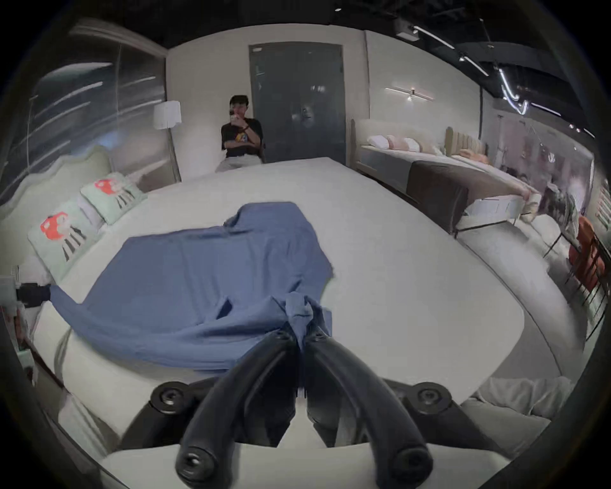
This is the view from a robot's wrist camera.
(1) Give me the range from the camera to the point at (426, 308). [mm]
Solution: 223 millimetres
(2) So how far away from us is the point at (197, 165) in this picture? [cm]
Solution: 234.9 centimetres
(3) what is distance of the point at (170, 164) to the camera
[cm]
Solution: 199.3 centimetres
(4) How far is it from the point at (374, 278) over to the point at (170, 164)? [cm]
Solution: 297.8 centimetres
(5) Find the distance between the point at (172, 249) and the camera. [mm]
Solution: 381 millimetres
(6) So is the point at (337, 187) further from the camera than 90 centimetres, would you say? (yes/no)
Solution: no
